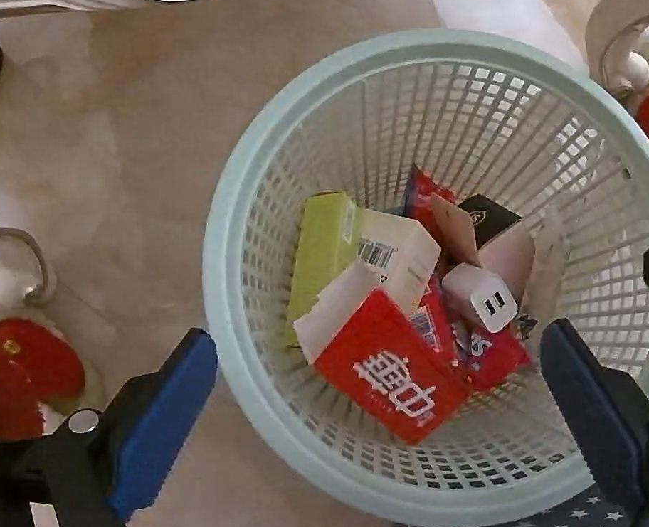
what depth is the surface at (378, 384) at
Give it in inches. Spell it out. eight inches
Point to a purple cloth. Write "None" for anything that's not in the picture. None
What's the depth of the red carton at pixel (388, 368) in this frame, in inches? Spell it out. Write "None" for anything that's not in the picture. eight inches
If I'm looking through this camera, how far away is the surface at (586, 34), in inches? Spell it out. fifteen inches
